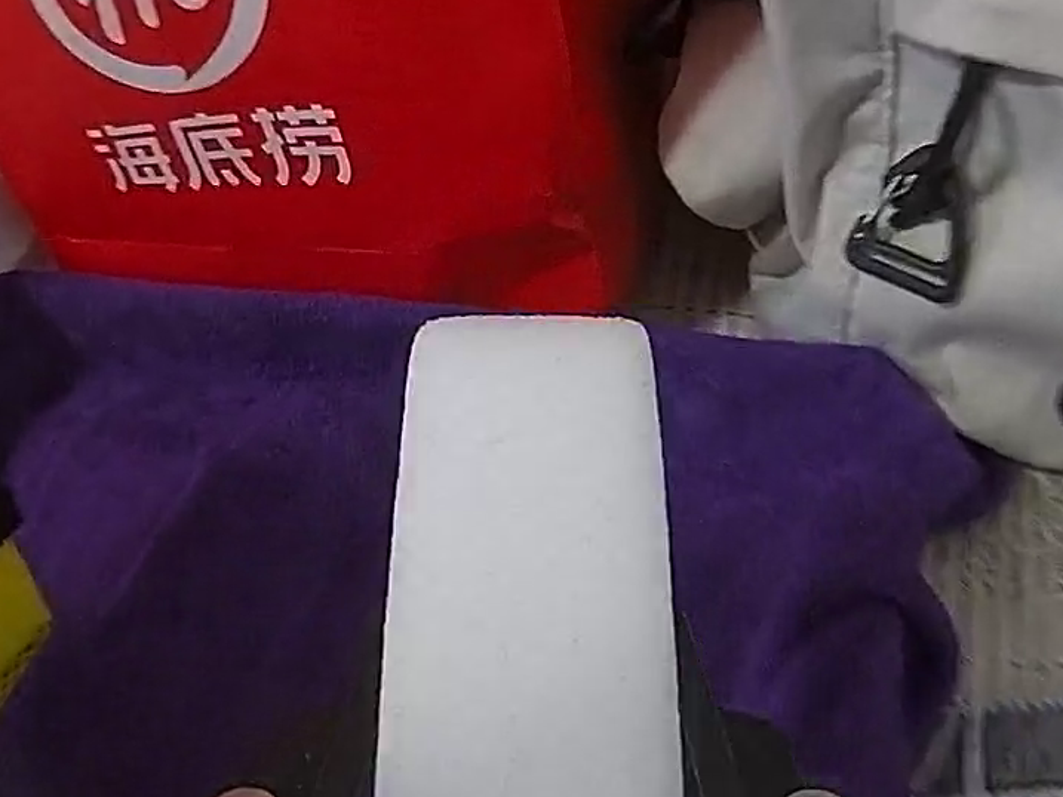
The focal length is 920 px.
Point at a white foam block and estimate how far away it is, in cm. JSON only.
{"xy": [530, 741], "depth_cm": 8.5}
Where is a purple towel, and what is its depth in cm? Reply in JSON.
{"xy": [193, 452], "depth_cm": 29.7}
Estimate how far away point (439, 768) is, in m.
0.08
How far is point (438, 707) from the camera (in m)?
0.09
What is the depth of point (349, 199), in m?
0.26
